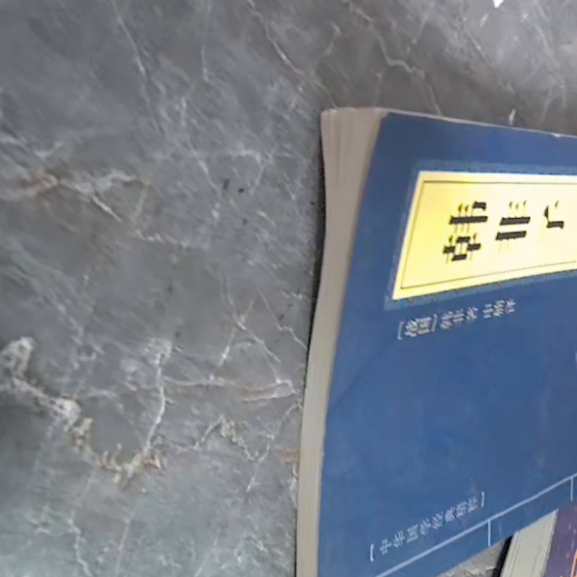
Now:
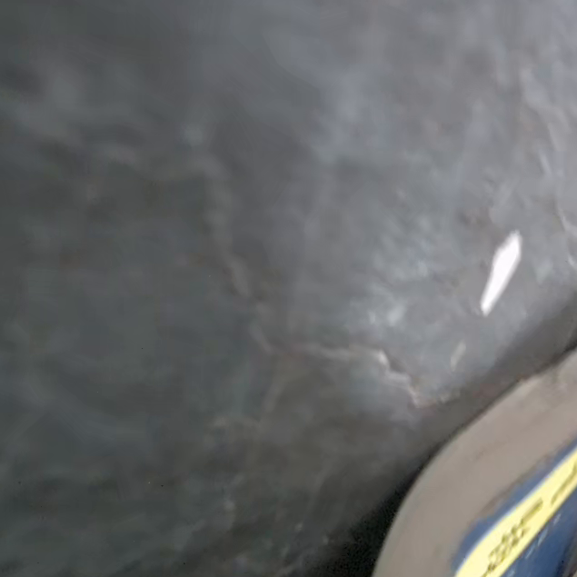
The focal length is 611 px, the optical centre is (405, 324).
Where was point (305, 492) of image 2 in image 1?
[418, 18]
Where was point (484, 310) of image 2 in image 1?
[495, 3]
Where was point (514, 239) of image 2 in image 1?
out of view
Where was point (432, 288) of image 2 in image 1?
out of view
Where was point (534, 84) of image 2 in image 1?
out of view
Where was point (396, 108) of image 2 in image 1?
out of view
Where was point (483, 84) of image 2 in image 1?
out of view
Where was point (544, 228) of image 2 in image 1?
out of view
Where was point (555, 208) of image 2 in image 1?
out of view
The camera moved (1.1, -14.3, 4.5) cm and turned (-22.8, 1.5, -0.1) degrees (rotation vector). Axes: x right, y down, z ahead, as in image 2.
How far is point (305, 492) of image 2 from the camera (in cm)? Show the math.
Match in image 1: (418, 18)
Lens distortion: small, but non-square pixels can throw off triangulation
Estimated depth: about 6.8 cm
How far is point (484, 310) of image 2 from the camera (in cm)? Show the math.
Match in image 1: (495, 3)
Lens distortion: small, but non-square pixels can throw off triangulation
Estimated depth: about 8.2 cm
